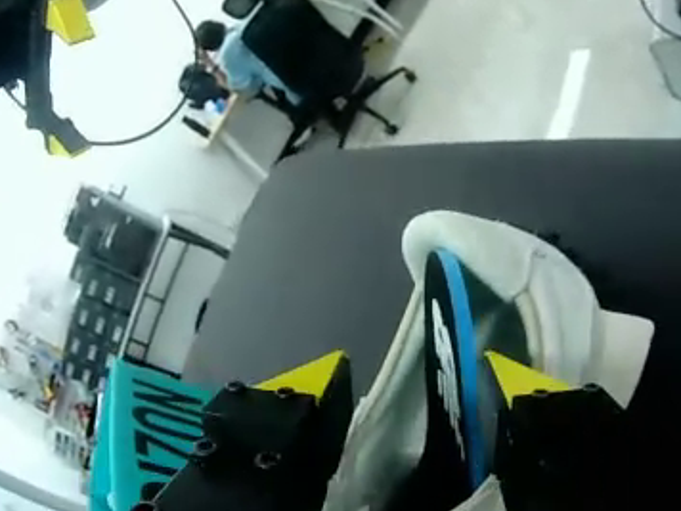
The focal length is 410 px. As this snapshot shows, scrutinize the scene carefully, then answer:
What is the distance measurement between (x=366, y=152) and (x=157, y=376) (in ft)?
1.393

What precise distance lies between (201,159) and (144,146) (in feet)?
1.468

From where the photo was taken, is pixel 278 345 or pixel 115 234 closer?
pixel 278 345

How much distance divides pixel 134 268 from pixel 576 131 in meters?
2.484

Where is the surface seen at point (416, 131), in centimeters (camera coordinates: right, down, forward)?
(35.8, -60.0, 186.3)

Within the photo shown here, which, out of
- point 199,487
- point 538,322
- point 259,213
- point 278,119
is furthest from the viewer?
point 278,119

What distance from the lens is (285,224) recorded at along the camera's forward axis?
22.98 inches

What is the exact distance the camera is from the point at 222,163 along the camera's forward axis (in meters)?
2.846

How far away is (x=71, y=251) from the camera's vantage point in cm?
222.5

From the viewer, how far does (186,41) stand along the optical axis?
2502 mm

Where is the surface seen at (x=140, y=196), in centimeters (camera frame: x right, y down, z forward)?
(-143.6, -36.7, 260.4)

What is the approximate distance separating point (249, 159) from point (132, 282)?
1.119 m

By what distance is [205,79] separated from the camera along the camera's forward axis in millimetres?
2482

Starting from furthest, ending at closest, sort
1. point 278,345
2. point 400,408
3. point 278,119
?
1. point 278,119
2. point 278,345
3. point 400,408

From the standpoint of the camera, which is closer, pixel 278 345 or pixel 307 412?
pixel 307 412

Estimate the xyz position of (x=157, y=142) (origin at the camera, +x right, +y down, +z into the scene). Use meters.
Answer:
(-1.324, -0.740, 2.583)

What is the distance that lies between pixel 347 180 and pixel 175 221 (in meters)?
2.591

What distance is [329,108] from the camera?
2238 mm

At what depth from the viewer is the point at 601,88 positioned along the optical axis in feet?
3.411

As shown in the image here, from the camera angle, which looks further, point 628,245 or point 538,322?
point 628,245

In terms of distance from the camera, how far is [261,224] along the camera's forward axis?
674 millimetres

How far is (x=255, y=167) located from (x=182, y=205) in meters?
0.634

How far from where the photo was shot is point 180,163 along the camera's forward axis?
2.700m
